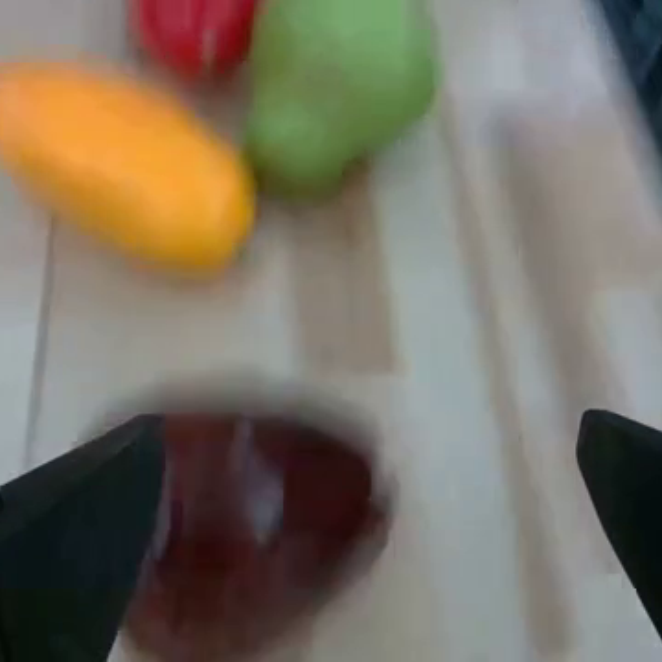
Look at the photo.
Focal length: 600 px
Depth-wise, along the approach, the green pear lies in front of the fingers by 13.5 cm.
The gripper is lined up with the green pear once it moves 0.2 cm left and 7.8 cm up.
